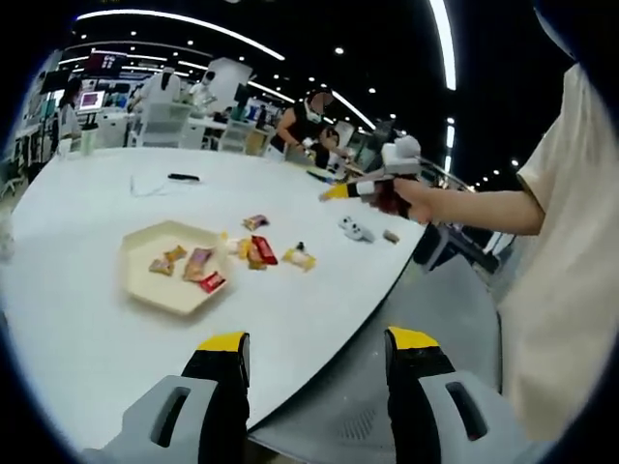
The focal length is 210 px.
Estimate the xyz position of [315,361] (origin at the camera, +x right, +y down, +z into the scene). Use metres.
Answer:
(0.003, 0.181, 0.260)

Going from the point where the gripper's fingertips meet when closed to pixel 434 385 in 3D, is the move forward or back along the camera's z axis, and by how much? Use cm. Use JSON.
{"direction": "back", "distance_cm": 7.4}

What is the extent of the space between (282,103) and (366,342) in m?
5.803

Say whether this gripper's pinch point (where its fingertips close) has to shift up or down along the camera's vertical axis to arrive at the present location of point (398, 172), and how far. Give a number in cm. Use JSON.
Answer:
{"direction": "up", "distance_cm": 16.5}

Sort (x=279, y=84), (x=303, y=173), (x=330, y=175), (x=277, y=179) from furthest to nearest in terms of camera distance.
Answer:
(x=279, y=84) → (x=330, y=175) → (x=303, y=173) → (x=277, y=179)

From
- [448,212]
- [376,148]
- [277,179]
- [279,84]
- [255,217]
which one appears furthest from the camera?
[279,84]

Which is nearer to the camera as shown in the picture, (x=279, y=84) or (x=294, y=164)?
(x=294, y=164)

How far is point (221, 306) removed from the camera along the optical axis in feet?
0.903

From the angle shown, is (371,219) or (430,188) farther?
(371,219)

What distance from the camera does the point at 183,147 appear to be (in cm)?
217.3

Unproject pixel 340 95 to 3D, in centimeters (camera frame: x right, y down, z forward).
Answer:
(73.9, -380.8, 453.7)

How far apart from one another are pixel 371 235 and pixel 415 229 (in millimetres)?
829

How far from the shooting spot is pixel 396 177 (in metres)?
0.333

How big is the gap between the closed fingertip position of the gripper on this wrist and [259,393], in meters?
0.163

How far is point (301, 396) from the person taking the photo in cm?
20.4

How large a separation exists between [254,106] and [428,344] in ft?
18.992

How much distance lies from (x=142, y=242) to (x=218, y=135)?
9.941ft

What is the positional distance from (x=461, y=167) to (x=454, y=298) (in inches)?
238.41

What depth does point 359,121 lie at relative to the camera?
16.027 ft

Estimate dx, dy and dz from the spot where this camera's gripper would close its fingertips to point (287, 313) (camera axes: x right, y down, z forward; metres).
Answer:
(-0.040, 0.077, 0.198)

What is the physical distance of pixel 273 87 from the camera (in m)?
4.446

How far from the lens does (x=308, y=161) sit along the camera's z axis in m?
1.765

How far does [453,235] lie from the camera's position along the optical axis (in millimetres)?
2635

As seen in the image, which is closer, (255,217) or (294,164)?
(255,217)

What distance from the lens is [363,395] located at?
0.226m

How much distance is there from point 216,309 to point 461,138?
17.447 ft

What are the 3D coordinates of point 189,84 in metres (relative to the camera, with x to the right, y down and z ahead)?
(-3.208, -3.931, 3.449)
